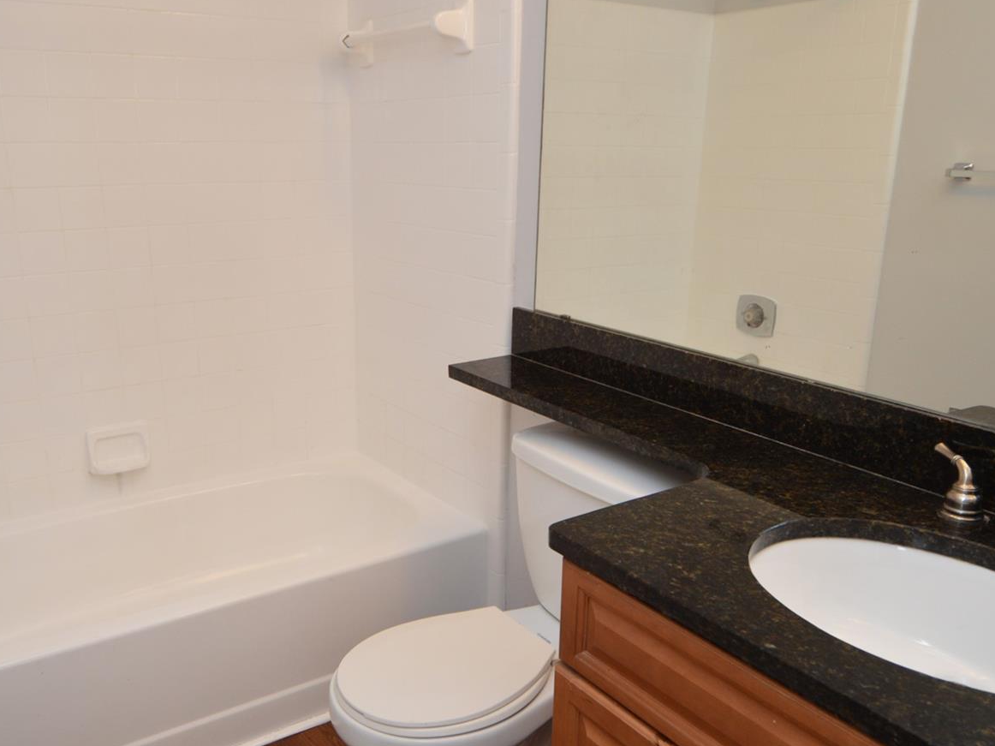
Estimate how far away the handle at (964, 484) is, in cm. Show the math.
Edge pixels: (944, 442), (952, 521)
Real span ≈ 10.9 cm
Span in pixels = √((952 − 944)² + (521 − 442)²) = 79 px
Focal length ≈ 840 px
Distance from the camera = focal length × real span / span in pixels = 840 × 10.9 / 79 = 115.9 cm
